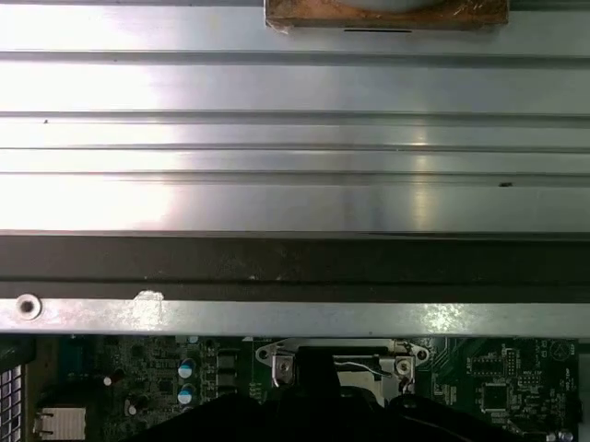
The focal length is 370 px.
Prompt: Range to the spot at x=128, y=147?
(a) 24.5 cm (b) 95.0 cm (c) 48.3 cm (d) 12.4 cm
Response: a

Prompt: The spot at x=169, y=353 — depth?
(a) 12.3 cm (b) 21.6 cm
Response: b

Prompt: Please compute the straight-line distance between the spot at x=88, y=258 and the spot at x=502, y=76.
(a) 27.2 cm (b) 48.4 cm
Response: a

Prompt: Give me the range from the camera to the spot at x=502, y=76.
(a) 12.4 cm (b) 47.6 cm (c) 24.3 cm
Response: c

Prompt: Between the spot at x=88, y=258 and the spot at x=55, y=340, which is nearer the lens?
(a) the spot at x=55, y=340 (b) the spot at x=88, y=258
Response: b

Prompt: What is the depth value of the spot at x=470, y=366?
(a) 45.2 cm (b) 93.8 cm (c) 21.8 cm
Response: c

